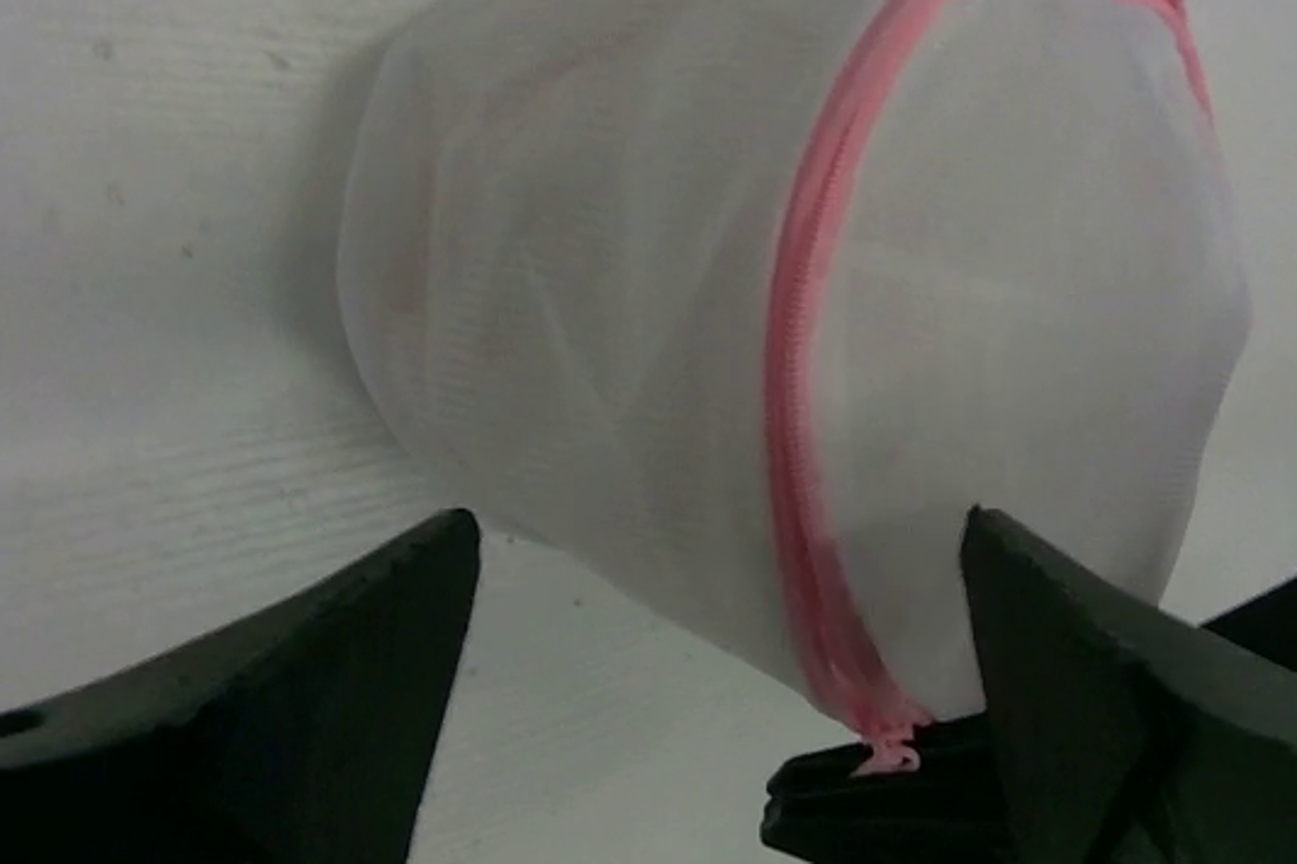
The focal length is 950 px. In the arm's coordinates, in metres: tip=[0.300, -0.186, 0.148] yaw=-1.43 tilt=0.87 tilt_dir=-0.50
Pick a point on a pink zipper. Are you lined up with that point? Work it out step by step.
Pink zipper: at (843, 655)
Where the gripper would land, going straight down: (732, 517)
Gap right in the image ≈ 0.011 m
Gap up in the image ≈ -0.021 m
Image right, in the arm's axes = (cos(yaw), sin(yaw)) = (cos(-1.43), sin(-1.43)) = (0.140, -0.990)
Image up, in the arm's axes = (-sin(yaw), cos(yaw)) = (0.990, 0.140)
Move = gap right × image right + gap up × image up = 0.011 × (0.140, -0.990) + (-0.021) × (0.990, 0.140) = (-0.019, -0.014) m
New position = tip + move = (0.300, -0.186) + (-0.019, -0.014) = (0.281, -0.200) m
Distance to move = √((-0.019)² + (-0.014)²) = 0.024 m
Lined up (within 0.02 m)? 0.024 ≥ 0.02, so no
